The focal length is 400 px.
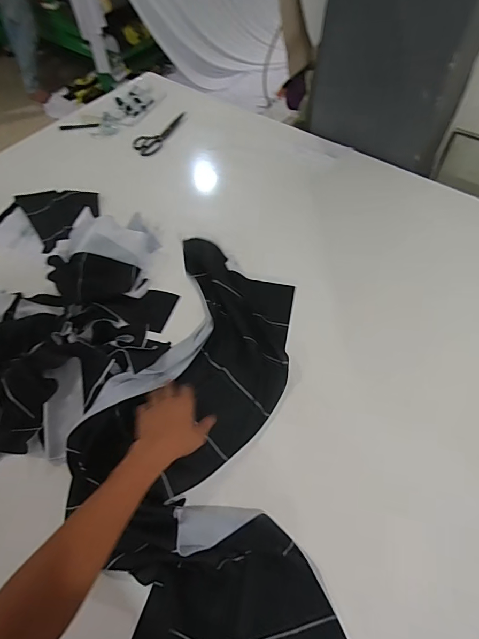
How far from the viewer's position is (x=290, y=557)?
0.54 m

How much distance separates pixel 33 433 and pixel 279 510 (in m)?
0.41

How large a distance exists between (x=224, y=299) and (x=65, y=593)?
1.705ft

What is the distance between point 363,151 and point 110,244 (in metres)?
0.70

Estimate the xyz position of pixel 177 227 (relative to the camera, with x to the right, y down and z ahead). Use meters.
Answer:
(-0.147, -0.217, 0.931)

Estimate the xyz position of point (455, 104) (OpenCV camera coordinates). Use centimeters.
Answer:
(56.4, -56.0, 103.1)

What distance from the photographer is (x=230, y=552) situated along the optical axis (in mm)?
546

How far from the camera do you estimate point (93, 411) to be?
0.65m

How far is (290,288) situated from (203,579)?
0.53 meters

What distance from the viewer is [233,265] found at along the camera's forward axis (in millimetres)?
851

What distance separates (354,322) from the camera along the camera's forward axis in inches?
30.98

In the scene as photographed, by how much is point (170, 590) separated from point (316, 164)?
982 millimetres

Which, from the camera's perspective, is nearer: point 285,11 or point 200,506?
point 200,506

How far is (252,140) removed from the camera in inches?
45.09

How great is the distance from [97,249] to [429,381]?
0.68 meters

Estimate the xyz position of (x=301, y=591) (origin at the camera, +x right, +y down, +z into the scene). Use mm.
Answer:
(82, 359, 524)

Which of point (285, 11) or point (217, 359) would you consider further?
point (285, 11)

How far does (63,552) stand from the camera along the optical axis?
398mm

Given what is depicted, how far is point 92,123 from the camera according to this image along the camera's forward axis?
1.20m

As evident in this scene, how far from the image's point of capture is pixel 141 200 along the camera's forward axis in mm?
999

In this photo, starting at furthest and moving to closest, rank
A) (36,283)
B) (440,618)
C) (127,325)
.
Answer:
(36,283), (127,325), (440,618)

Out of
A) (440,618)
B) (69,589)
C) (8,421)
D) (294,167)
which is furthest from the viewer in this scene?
(294,167)
